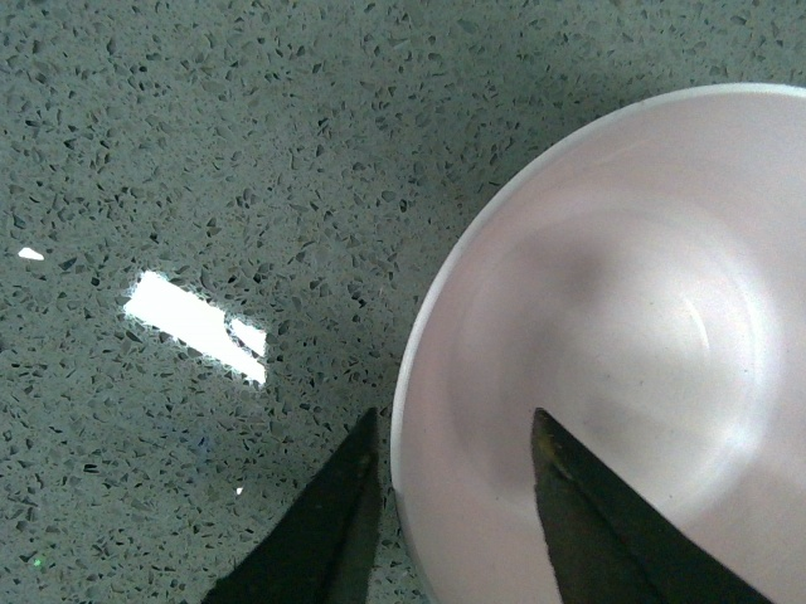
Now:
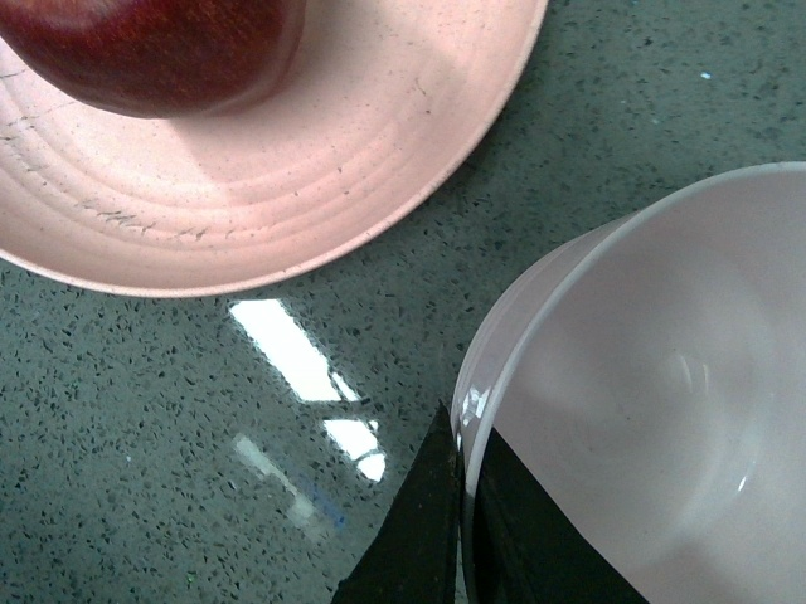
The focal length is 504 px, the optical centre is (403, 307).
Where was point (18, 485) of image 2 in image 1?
out of view
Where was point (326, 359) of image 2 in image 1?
out of view
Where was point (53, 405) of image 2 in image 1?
out of view
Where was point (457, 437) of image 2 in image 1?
on the gripper
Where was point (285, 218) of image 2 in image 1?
out of view
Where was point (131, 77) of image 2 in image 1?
out of view
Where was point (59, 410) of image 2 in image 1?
out of view
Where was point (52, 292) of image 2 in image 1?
out of view
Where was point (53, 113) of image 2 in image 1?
out of view
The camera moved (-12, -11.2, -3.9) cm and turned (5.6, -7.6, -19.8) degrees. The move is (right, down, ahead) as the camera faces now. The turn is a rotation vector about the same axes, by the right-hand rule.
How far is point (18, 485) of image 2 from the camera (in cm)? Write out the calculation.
Match in image 1: out of view, so can't triangulate
Estimated depth: about 17.5 cm
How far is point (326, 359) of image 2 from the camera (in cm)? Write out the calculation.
Match in image 1: out of view, so can't triangulate
Estimated depth: about 17.2 cm
